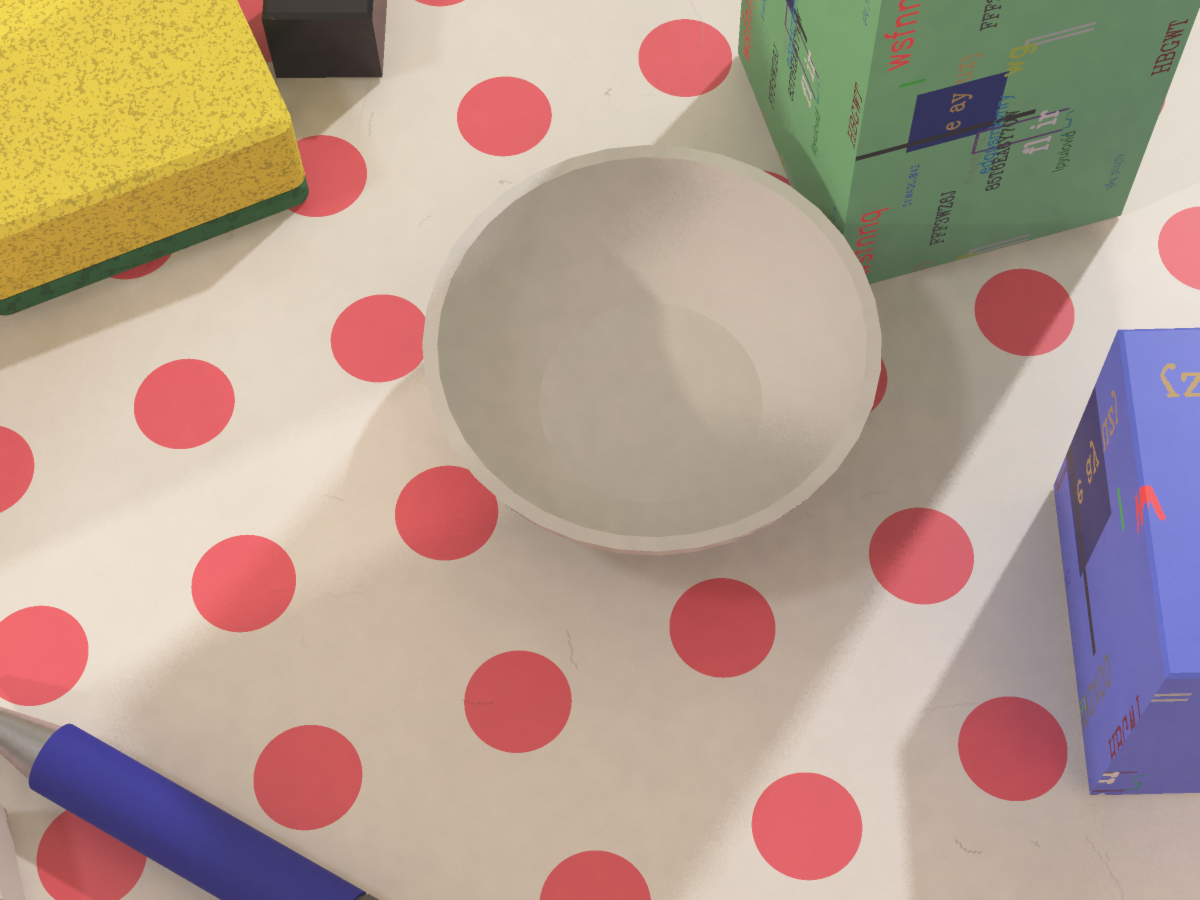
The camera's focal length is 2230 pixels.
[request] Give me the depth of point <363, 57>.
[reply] 50.6 centimeters
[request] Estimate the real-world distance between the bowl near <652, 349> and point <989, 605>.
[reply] 9.0 centimeters
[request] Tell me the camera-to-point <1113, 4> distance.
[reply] 41.6 centimeters
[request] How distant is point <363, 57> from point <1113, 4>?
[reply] 17.5 centimeters
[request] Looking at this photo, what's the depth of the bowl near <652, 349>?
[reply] 47.9 centimeters
